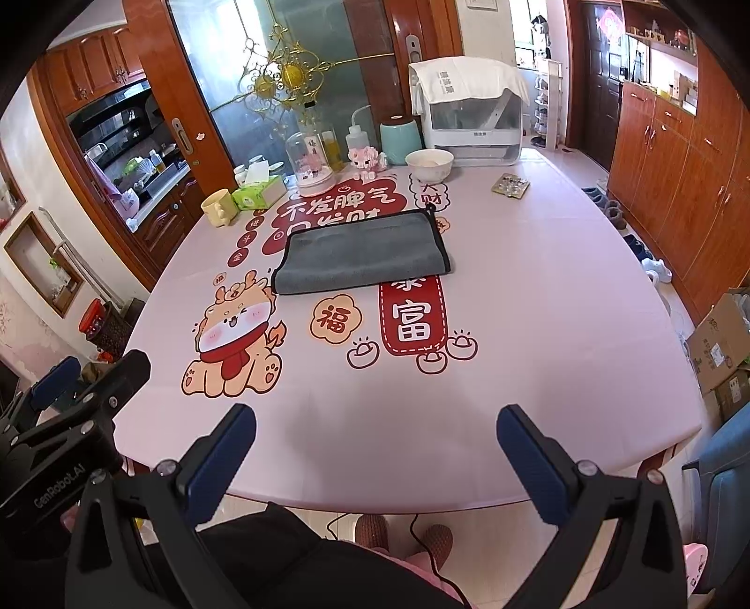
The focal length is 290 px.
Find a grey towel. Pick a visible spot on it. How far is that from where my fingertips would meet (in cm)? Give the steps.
Where the fingertips would meet: pixel (378, 400), depth ≈ 12.9 cm
Grey towel: pixel (402, 246), depth ≈ 48.7 cm
Forward = object depth - fingertip depth = 48.7 - 12.9 = 35.8 cm
Right of the fingertips ≈ 4.5 cm
Down from the fingertips ≈ -16.9 cm
Straight-line distance = √(forward² + right² + down²) = √(35.8² + 4.5² + (-16.9)²) = 39.8 cm
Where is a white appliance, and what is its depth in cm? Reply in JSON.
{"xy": [469, 102], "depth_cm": 50.7}
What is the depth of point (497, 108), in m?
0.505
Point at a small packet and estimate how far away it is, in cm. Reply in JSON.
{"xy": [509, 184], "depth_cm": 57.0}
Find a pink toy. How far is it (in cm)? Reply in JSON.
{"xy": [365, 159], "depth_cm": 65.7}
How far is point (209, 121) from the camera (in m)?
0.646
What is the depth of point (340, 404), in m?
0.353
